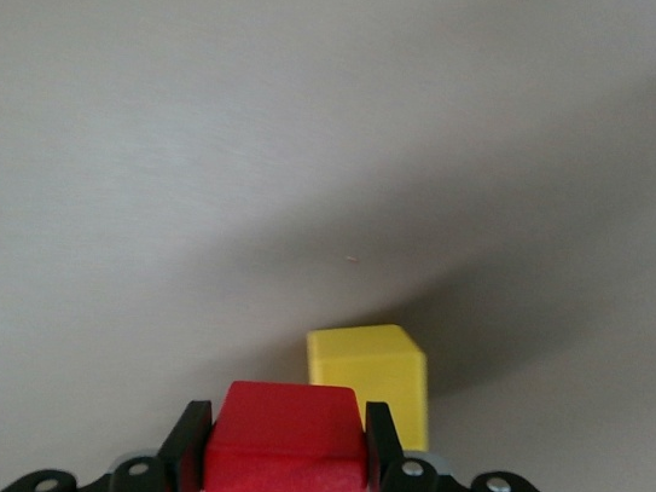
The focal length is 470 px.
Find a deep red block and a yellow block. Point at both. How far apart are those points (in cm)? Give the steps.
Deep red block: at (284, 470), depth ≈ 13.5 cm
Yellow block: at (378, 362), depth ≈ 21.3 cm
Gap in the image plane ≈ 4.0 cm
Depth gap = 21.3 - 13.5 = 7.8 cm
Total distance = √(gap in the image plane² + depth gap²) = √(4.0² + 7.8²) = 8.8 cm
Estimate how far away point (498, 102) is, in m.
0.248
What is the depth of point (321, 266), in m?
0.254
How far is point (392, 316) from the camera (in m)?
0.259
